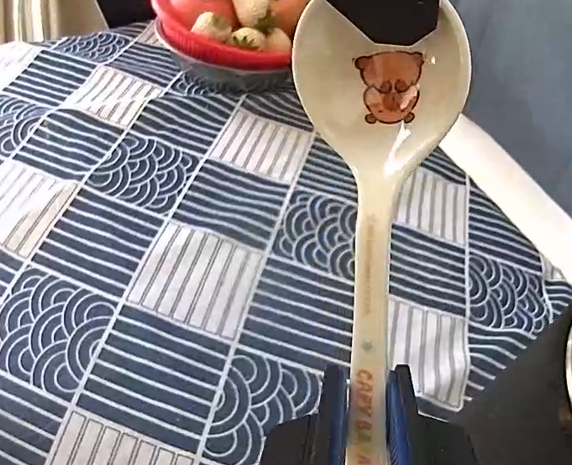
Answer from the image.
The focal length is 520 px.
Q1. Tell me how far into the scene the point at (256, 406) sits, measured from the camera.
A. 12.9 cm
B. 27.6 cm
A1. B

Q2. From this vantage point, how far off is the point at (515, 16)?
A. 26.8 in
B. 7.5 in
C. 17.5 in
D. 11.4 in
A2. C

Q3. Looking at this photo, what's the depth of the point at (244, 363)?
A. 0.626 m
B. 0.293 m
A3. B

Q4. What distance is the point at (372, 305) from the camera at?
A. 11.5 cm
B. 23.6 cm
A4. A

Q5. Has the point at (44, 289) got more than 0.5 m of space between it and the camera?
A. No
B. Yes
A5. A

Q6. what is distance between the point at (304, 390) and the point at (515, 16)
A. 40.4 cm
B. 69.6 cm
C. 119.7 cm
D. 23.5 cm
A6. A

